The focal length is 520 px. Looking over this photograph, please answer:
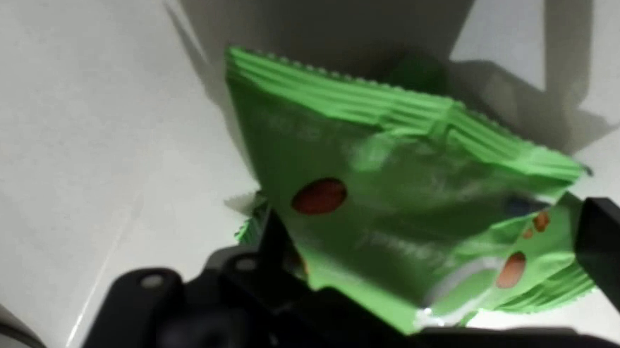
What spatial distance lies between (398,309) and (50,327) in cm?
17.0

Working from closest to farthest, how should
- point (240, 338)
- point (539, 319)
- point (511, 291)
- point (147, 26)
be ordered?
point (240, 338) → point (147, 26) → point (511, 291) → point (539, 319)

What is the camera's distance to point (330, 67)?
14.6cm

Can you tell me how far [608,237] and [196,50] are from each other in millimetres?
124

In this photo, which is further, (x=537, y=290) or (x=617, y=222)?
(x=537, y=290)

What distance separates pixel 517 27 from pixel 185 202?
0.392 feet

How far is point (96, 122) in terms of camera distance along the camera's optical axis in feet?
0.526

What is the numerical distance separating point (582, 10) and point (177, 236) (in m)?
0.150

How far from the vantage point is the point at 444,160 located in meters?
0.122

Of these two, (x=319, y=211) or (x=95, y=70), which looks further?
(x=95, y=70)

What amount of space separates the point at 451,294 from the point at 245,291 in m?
0.057

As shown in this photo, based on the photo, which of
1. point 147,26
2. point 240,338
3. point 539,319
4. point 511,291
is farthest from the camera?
point 539,319

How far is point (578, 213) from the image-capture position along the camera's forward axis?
156mm

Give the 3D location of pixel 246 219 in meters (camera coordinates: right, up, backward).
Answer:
(-0.022, -0.016, -0.187)

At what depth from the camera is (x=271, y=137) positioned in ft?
0.398

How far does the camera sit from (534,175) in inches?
4.92

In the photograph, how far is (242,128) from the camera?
123 mm

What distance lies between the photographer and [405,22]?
0.444ft

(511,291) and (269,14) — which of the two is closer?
(269,14)

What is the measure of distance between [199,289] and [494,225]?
0.234 ft

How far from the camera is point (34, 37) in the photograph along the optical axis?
0.142m

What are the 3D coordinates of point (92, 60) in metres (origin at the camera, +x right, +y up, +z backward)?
(-0.060, 0.032, -0.146)

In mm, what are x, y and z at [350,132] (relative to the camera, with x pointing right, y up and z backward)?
(10, 10, -120)
